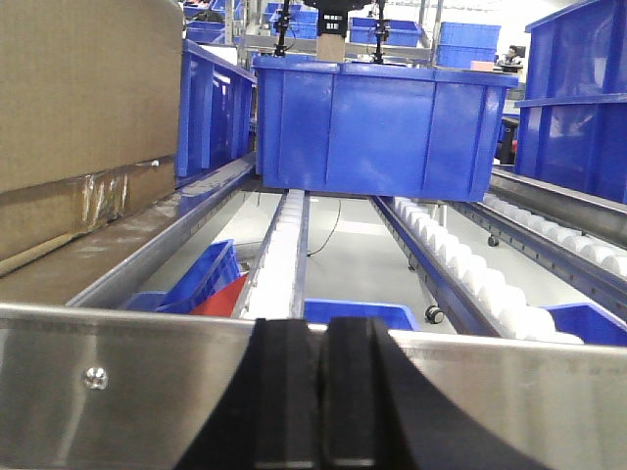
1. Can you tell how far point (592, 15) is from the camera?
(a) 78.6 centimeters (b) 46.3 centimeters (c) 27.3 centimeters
(a) 78.6 centimeters
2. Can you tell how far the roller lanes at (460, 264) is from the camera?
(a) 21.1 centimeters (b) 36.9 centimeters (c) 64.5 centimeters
(b) 36.9 centimeters
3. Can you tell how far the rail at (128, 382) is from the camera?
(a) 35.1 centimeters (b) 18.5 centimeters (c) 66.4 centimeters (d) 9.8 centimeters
(b) 18.5 centimeters
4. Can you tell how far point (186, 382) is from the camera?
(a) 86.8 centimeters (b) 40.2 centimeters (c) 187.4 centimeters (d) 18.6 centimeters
(d) 18.6 centimeters
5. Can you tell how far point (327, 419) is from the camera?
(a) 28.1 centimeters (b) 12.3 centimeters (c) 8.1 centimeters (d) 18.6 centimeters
(c) 8.1 centimeters
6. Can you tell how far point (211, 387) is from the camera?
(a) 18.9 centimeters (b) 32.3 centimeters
(a) 18.9 centimeters
